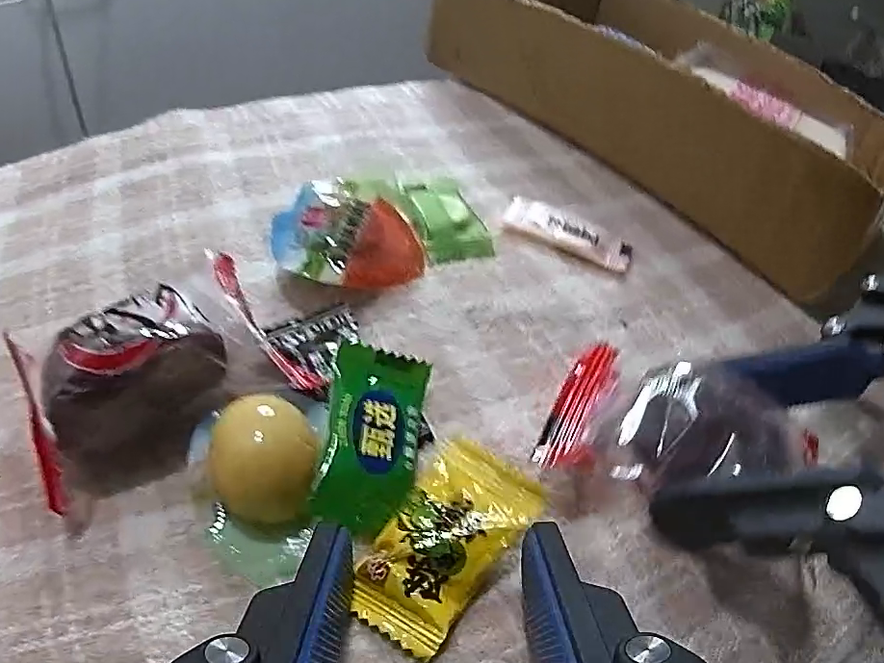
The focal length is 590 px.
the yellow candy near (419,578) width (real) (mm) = 23
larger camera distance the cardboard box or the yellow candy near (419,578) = cardboard box
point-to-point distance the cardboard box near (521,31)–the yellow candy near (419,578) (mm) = 237
